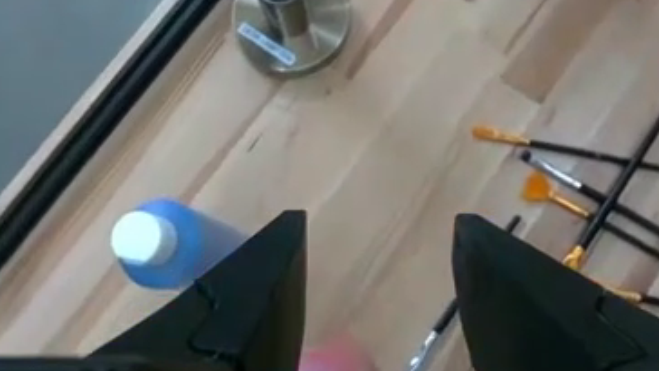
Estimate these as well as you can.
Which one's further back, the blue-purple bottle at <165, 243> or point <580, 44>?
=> point <580, 44>
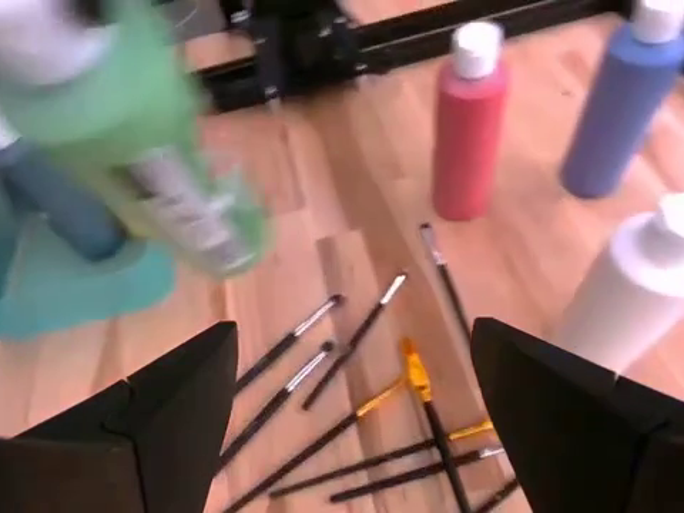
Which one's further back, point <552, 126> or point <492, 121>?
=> point <552, 126>
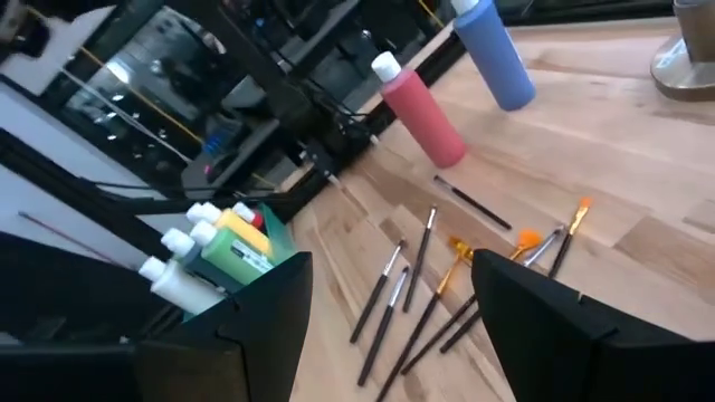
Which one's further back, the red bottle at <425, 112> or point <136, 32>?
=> point <136, 32>
